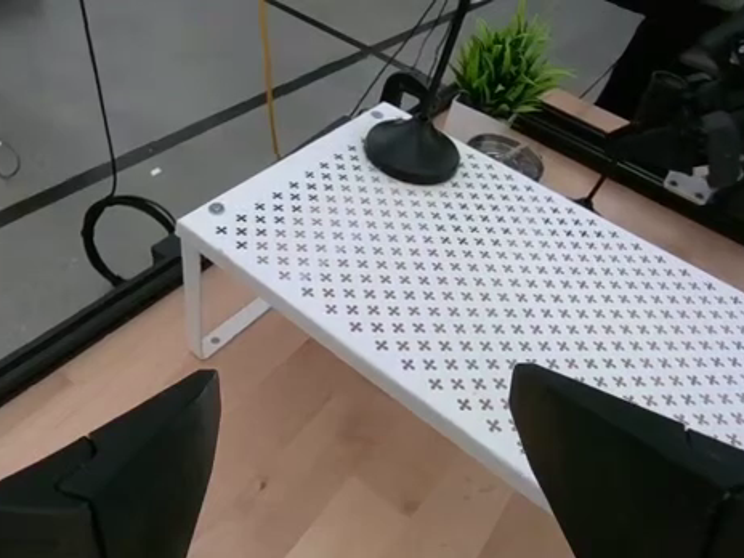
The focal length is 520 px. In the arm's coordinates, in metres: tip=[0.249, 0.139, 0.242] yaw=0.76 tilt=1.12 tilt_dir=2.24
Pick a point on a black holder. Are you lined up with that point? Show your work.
Black holder: pixel (411, 151)
Going straight down, the gripper lands at: (292, 556)
Gap right in the picture ≈ 0.071 m
Gap up in the picture ≈ 0.251 m
Picture right, in the arm's axes = (cos(yaw), sin(yaw)) = (cos(0.76), sin(0.76)) = (0.725, 0.689)
Picture up, in the arm's axes = (-sin(yaw), cos(yaw)) = (-0.689, 0.725)
Move = gap right · picture right + gap up · picture up = 0.071 · (0.725, 0.689) + 0.251 · (-0.689, 0.725) = (-0.121, 0.231) m
New position = tip + move = (0.249, 0.139) + (-0.121, 0.231) = (0.128, 0.370) m
Distance to move = √((-0.121)² + 0.231²) = 0.261 m
Lined up (within 0.02 m)? 0.261 ≥ 0.02, so no
